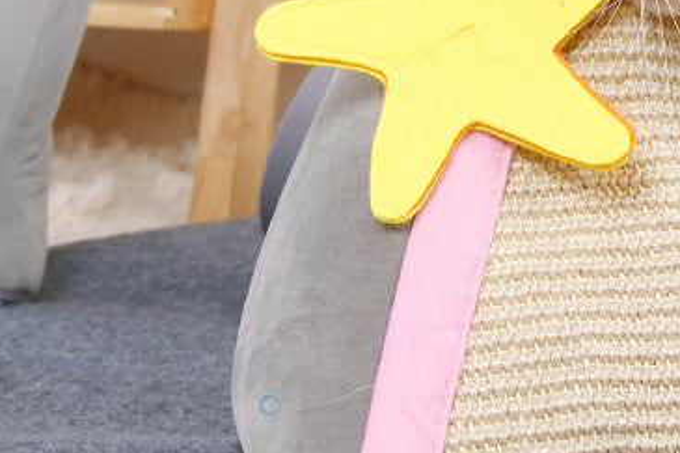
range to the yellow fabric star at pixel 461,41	93.9 centimetres
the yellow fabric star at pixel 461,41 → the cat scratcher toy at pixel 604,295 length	10.9 centimetres
